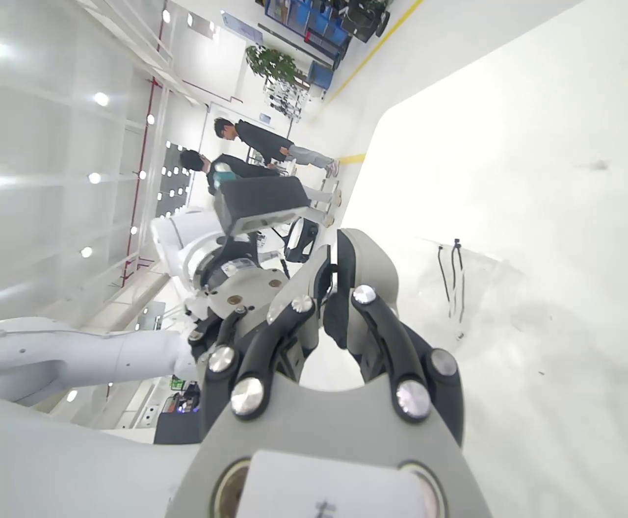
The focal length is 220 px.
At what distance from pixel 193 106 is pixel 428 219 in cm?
758.7

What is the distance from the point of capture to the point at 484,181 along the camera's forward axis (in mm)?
280

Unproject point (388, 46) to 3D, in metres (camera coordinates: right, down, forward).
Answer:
(0.643, -2.282, 2.541)

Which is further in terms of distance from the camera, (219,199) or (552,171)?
(552,171)

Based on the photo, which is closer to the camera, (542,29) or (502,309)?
(502,309)

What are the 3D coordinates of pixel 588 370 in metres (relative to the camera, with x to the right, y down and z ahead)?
(0.191, 0.095, 0.162)

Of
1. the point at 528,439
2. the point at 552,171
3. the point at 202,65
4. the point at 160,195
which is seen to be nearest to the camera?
the point at 528,439

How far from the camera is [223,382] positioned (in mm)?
65

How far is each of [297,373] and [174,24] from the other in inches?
302.59

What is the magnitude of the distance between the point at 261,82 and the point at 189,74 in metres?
1.697

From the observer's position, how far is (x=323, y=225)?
3047 mm

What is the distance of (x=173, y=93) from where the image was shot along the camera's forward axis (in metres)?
5.714

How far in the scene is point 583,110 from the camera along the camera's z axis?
0.679 feet

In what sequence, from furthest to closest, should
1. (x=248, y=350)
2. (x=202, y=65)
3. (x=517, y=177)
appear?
(x=202, y=65) > (x=517, y=177) > (x=248, y=350)

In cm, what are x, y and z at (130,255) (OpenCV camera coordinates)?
(-556.1, 35.2, 598.8)

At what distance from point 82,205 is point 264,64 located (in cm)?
484.2

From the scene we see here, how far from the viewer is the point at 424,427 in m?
0.055

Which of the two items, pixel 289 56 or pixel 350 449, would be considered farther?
pixel 289 56

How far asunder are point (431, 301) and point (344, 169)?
2.695 metres

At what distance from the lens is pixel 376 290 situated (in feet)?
0.321

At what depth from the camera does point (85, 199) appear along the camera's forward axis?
462.8 cm

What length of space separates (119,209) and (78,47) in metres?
3.198

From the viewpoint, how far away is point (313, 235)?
10.566 feet
